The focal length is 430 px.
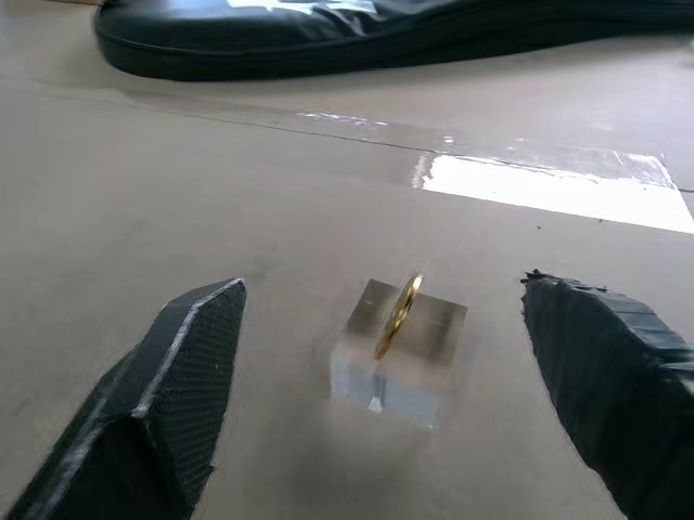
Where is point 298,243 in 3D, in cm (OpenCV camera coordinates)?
(-1.7, -0.8, 18.3)

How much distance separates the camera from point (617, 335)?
0.229 ft

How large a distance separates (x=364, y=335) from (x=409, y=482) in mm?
40

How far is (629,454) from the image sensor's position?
0.064 metres

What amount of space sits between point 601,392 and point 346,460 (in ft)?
0.228

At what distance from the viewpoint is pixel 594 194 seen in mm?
209

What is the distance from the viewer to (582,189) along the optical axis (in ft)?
0.697

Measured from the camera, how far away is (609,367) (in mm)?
69

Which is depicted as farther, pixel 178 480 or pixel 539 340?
pixel 539 340

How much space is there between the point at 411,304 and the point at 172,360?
0.251 feet

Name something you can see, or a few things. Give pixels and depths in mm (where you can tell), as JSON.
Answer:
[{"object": "gold coin", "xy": [397, 316], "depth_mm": 119}, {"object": "small clear block", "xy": [397, 351]}]

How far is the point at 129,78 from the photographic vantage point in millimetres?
322

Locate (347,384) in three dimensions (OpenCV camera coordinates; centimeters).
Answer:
(0.2, 3.5, 12.2)

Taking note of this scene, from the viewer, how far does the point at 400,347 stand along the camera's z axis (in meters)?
0.116

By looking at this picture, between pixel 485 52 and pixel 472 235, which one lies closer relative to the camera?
pixel 472 235

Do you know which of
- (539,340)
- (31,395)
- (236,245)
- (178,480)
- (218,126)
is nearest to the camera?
(178,480)

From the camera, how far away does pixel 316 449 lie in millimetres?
118

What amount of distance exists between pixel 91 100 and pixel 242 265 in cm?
21.3
